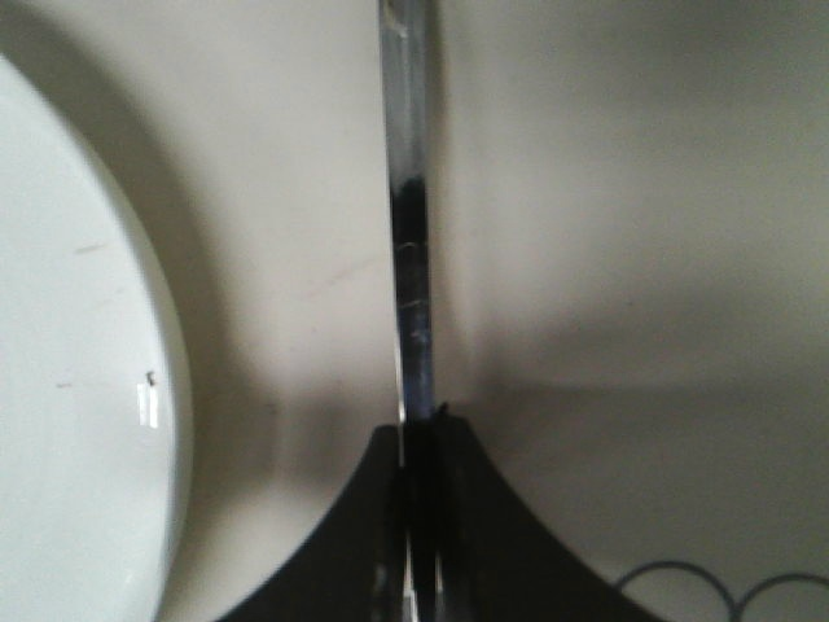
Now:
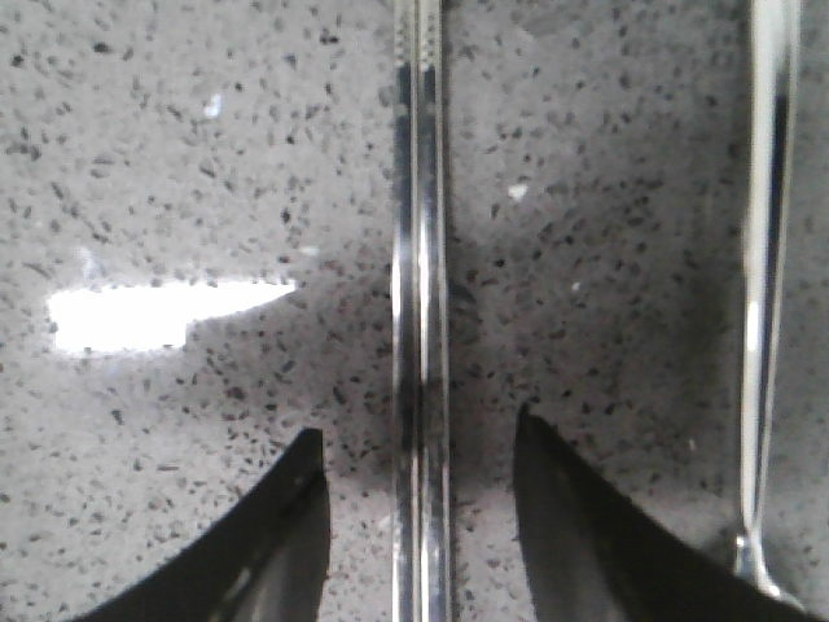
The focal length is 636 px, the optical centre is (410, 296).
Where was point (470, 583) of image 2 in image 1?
out of view
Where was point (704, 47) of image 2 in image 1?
out of view
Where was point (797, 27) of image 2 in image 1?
out of view
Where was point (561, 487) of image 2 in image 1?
on the gripper
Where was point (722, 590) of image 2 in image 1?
on the gripper
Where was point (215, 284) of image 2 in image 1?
out of view
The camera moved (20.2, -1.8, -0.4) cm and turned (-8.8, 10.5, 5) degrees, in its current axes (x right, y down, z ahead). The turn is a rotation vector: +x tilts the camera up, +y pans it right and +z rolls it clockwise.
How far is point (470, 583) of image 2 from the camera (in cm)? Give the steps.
In image 1: out of view, so can't triangulate
Depth ≈ 14.1 cm
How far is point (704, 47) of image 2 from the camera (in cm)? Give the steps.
In image 1: out of view, so can't triangulate
Depth ≈ 11.5 cm
